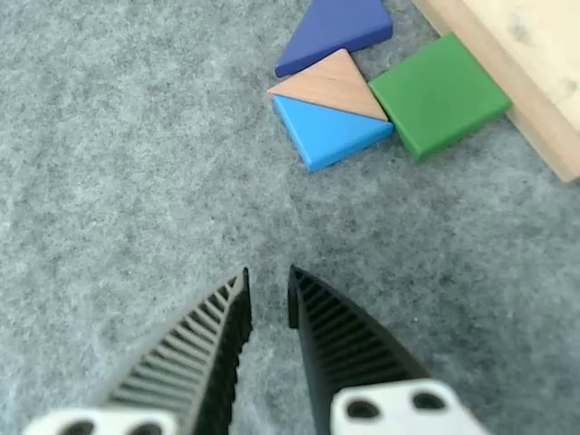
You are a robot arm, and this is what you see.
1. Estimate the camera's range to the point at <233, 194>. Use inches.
Around 6 in.
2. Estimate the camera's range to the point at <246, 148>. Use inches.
Around 6 in.
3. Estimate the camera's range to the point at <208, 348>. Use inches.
Around 4 in.
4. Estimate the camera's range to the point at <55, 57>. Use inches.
Around 8 in.
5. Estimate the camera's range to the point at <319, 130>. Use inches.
Around 6 in.
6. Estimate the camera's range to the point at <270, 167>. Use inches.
Around 6 in.
